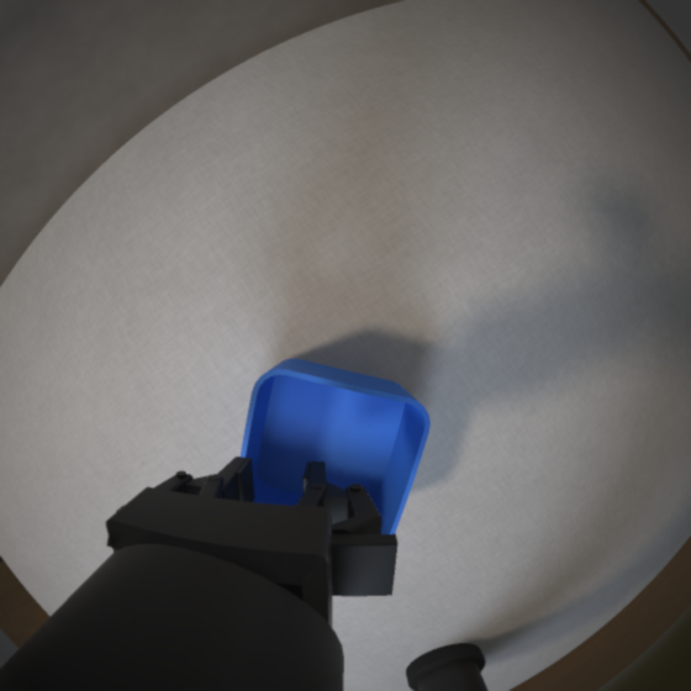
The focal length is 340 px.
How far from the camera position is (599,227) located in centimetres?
22.6

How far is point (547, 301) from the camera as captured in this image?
0.23 m

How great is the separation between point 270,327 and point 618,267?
30.2 centimetres

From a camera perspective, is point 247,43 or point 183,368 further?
point 247,43

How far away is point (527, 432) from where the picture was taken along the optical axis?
23.3 cm

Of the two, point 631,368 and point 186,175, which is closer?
point 186,175

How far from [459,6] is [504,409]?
15.67 inches

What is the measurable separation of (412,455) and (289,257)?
0.485 feet

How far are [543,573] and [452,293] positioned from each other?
295 mm

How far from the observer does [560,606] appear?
25.1 cm

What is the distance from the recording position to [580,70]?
0.706ft

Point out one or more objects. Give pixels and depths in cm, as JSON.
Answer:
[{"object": "bin", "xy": [333, 434], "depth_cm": 22.4}]

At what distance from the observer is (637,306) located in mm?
231

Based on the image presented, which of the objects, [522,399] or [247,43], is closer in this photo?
[522,399]

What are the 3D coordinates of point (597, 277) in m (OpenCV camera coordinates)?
(0.215, -0.058, 0.228)

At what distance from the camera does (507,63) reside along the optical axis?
21.3 cm

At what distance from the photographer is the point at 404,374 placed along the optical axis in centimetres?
22.6

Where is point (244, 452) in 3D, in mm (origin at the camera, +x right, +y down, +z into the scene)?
(-54, 57, 170)
